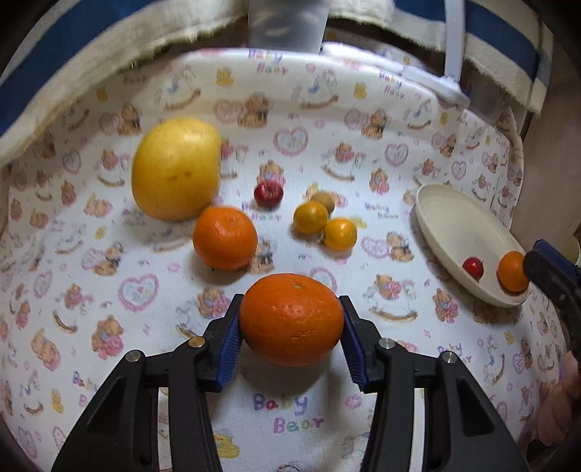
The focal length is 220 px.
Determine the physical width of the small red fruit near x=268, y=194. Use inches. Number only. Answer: 1.1
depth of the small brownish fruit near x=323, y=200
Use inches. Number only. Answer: 7.9
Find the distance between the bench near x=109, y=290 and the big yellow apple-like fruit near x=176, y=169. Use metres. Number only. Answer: 0.109
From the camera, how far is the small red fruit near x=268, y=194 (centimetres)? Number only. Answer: 20.0
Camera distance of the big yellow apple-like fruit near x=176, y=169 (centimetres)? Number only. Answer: 13.4
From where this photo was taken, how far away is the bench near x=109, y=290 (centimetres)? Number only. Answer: 13.0
